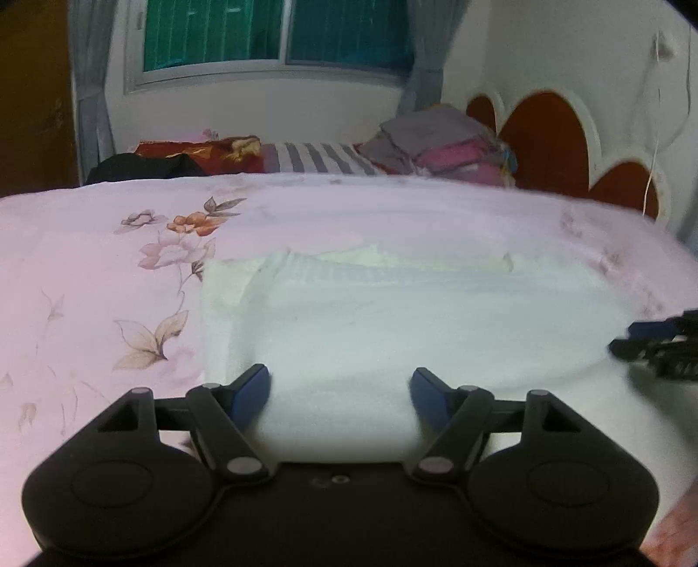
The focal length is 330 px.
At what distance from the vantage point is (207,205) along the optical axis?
31.3cm

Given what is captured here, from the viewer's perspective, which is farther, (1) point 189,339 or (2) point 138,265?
(2) point 138,265

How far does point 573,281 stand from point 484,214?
149 millimetres

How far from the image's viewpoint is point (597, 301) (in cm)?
27.7

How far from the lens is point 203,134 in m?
1.437

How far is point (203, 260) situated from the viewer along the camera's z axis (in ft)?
0.781

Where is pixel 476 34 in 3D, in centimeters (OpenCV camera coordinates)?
(81.1, -160.0, 136.2)

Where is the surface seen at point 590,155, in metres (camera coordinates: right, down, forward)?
(0.994, -0.570, 0.926)

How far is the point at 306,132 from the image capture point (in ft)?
5.262

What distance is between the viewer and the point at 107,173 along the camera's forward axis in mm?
725

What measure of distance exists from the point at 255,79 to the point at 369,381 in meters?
1.745

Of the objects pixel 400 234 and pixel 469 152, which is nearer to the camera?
pixel 400 234

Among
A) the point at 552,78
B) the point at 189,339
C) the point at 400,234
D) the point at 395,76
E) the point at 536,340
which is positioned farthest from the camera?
the point at 395,76

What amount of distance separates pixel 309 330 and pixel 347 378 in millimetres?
42

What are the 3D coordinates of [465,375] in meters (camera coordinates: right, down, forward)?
(0.073, 0.047, 0.181)

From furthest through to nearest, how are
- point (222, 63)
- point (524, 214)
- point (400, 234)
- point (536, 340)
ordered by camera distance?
1. point (222, 63)
2. point (524, 214)
3. point (400, 234)
4. point (536, 340)

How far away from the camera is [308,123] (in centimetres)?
157.6

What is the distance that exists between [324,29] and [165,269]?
1785 millimetres

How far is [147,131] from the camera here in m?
1.324

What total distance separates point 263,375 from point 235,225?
192 mm

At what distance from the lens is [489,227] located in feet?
1.196

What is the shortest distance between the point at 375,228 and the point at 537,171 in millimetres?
1355

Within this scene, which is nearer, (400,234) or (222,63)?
(400,234)
